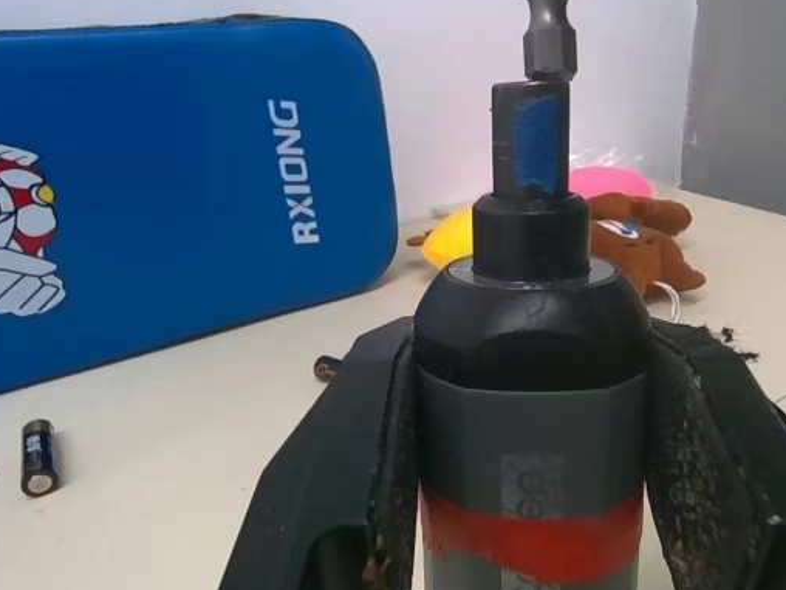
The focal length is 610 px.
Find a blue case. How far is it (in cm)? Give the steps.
Location: (251, 191)
Edges: (170, 26), (189, 338)
Size in the image = √((189 − 170)² + (338 − 26)²) = 313 px
Real size ≈ 19.4 cm
Depth = focal length × real size / size in the image = 610 × 19.4 / 313 = 37.8 cm
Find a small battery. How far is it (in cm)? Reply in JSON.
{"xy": [42, 479], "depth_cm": 27.2}
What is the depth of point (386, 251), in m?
0.470
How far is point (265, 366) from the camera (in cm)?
37.7
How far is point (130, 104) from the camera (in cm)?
34.8
